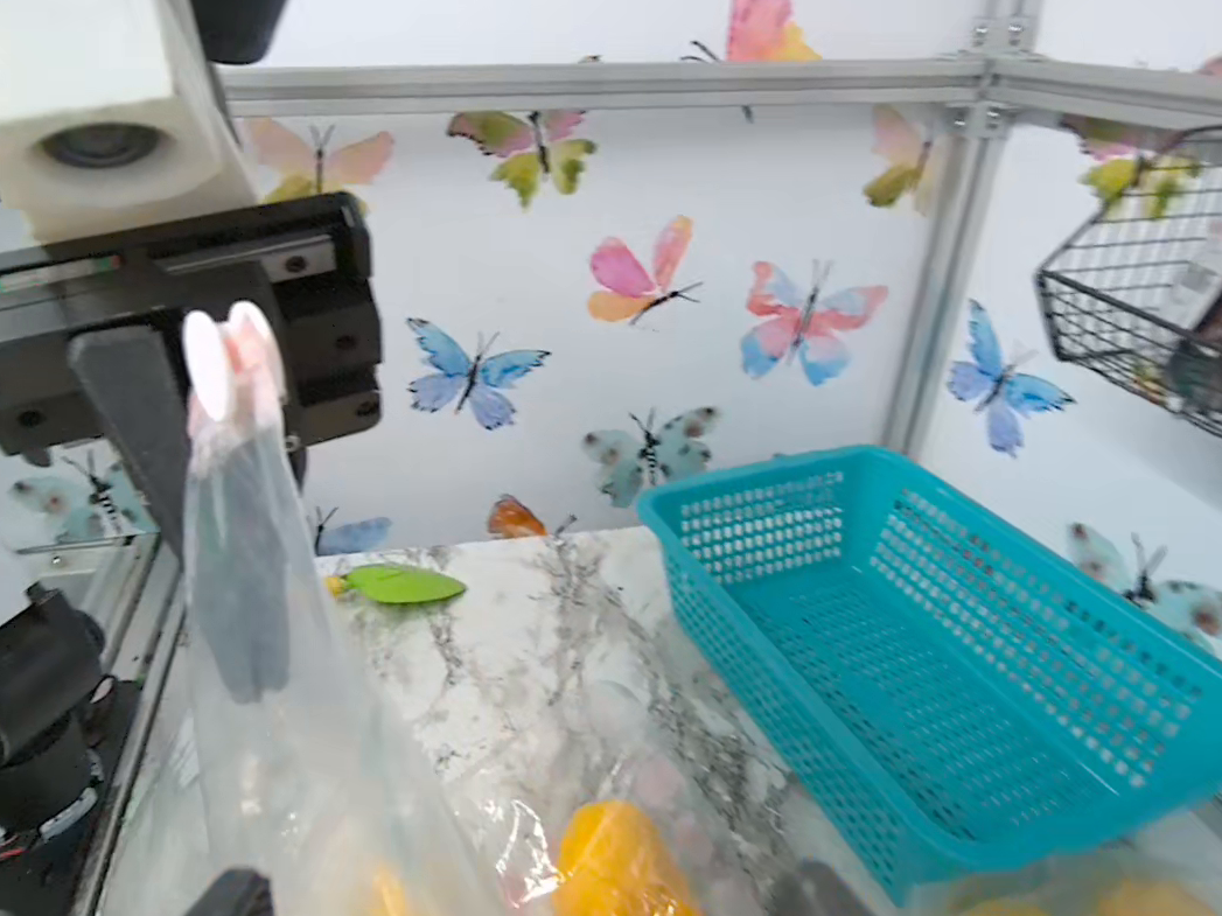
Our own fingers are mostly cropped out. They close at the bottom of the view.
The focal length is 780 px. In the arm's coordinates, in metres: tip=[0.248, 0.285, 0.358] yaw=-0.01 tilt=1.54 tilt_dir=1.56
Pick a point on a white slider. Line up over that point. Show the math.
White slider: pixel (229, 351)
Going straight down, the gripper lands: below the image
Offset right in the image ≈ -0.055 m
Offset up in the image ≈ 0.084 m
Image right, in the arm's axes = (cos(yaw), sin(yaw)) = (cos(-0.01), sin(-0.01)) = (1.000, -0.010)
Image up, in the arm's axes = (-sin(yaw), cos(yaw)) = (0.010, 1.000)
Move = offset right × image right + offset up × image up = -0.055 × (1.000, -0.010) + 0.084 × (0.010, 1.000) = (-0.054, 0.085) m
Goal = tip + move = (0.248, 0.285) + (-0.054, 0.085) = (0.194, 0.370) m
Length of the move = √((-0.054)² + 0.085²) = 0.101 m
Already lined up (within 0.02 m)? 0.101 ≥ 0.02, so no
